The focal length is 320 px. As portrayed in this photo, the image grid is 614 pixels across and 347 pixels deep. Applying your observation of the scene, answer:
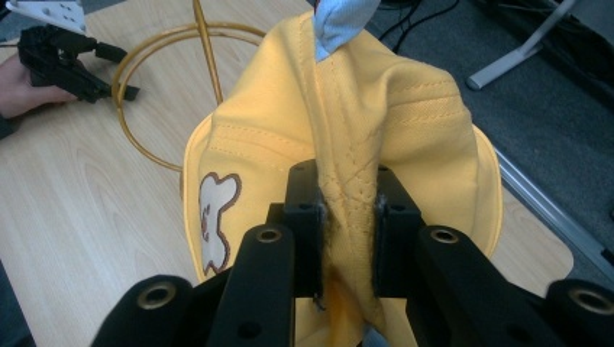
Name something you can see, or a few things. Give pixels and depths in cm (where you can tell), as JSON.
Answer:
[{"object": "wire stand", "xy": [204, 38]}, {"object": "hat", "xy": [348, 210], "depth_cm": 8.7}]

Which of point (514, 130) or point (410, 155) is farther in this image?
point (514, 130)

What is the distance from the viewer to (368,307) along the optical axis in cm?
8.9

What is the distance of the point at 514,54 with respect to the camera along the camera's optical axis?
1.468 m

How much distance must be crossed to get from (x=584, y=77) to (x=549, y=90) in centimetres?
23.2

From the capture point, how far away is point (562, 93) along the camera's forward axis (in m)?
1.442

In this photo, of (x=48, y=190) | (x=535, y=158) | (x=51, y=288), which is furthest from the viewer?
(x=535, y=158)

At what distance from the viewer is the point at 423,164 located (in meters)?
0.123

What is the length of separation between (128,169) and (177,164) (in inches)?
2.58

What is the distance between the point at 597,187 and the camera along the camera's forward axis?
4.085 feet

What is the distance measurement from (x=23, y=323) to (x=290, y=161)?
0.470 meters

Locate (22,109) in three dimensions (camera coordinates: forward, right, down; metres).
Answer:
(0.413, -0.375, -0.085)

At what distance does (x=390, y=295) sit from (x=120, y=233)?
0.408 meters

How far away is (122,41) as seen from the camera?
0.537 metres

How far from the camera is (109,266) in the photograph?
380 mm

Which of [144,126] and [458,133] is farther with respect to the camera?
[144,126]

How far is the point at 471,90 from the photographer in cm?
139.3

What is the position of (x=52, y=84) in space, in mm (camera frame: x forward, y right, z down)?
(413, -335, -117)
